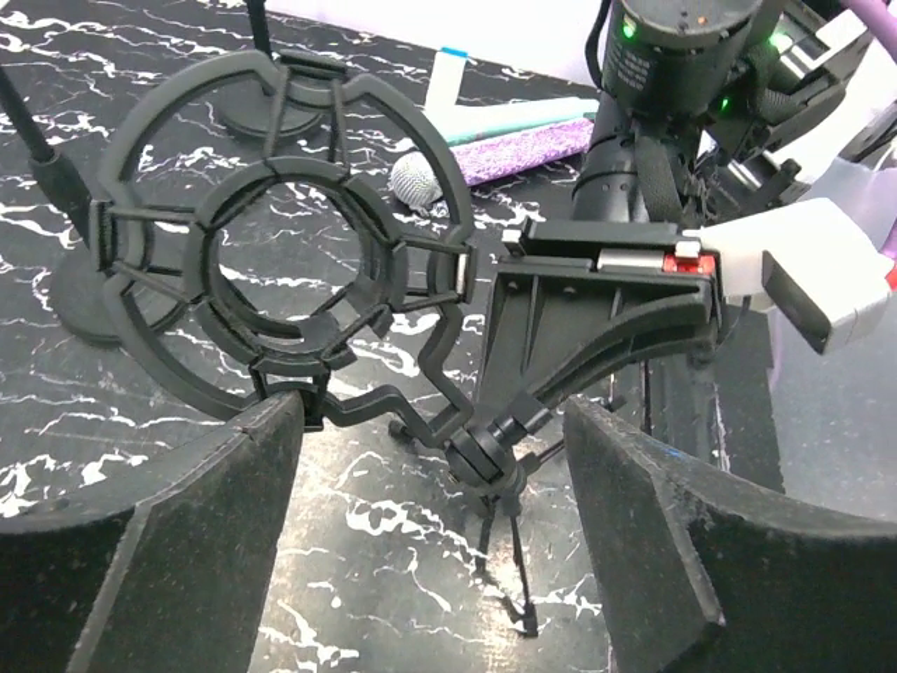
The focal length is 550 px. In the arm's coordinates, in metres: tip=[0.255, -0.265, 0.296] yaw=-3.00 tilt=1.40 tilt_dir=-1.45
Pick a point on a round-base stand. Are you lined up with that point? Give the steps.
Round-base stand: pixel (76, 283)
Going straight down, the gripper lands at: (378, 561)
Offset right in the image ≈ -0.265 m
Offset up in the image ≈ 0.205 m
Image right, in the arm's axes = (cos(yaw), sin(yaw)) = (cos(-3.00), sin(-3.00)) = (-0.990, -0.141)
Image up, in the arm's axes = (-sin(yaw), cos(yaw)) = (0.141, -0.990)
Move = offset right × image right + offset up × image up = -0.265 × (-0.990, -0.141) + 0.205 × (0.141, -0.990) = (0.291, -0.166) m
Goal = tip + move = (0.255, -0.265) + (0.291, -0.166) = (0.546, -0.431) m
Distance to move = √(0.291² + (-0.166)²) = 0.335 m
Lined up (within 0.02 m)? 0.335 ≥ 0.02, so no
